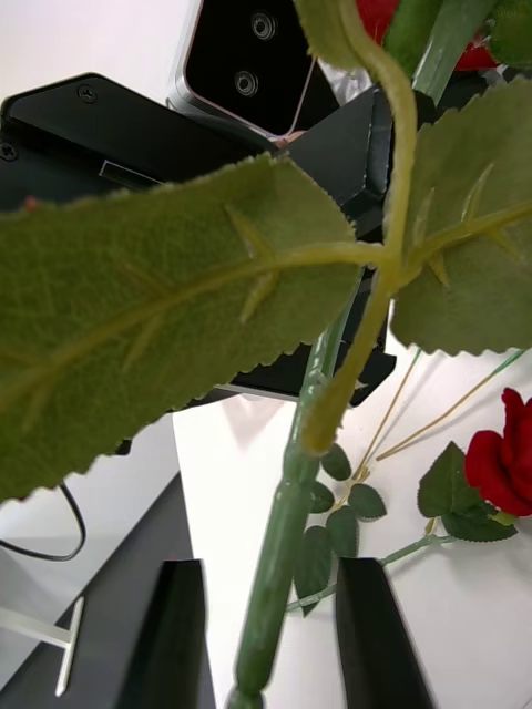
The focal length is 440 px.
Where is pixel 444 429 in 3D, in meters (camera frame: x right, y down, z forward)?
(0.160, 0.064, 0.377)

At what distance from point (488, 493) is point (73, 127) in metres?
0.27

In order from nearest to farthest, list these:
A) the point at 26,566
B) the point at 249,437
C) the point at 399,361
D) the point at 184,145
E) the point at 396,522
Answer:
the point at 184,145 → the point at 396,522 → the point at 399,361 → the point at 249,437 → the point at 26,566

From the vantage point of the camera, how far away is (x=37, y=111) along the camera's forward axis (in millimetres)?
96

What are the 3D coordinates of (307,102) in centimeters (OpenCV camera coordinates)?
(1.7, -9.4, 16.0)

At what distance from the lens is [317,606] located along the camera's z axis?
1.228 feet

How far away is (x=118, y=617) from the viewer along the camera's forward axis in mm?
2259

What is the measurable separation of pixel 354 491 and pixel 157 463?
2.44 m

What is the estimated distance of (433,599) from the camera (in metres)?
0.30

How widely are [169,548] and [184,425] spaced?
1.65 m

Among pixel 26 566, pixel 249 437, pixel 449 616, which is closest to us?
pixel 449 616

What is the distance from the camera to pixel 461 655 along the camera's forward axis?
266mm

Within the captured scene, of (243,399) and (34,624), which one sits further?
(34,624)

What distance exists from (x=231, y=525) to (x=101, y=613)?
2.41 m

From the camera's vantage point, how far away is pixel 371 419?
462 millimetres

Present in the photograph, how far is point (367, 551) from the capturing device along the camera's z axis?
367mm

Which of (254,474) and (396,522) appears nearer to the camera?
(396,522)

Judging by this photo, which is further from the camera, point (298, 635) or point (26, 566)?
point (26, 566)

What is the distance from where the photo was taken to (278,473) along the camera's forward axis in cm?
53.7

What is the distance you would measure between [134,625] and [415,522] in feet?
7.27

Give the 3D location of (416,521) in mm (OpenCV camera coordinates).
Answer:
(125, 132, 347)

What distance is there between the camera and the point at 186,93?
144 mm

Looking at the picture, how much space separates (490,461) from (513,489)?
0.063 feet
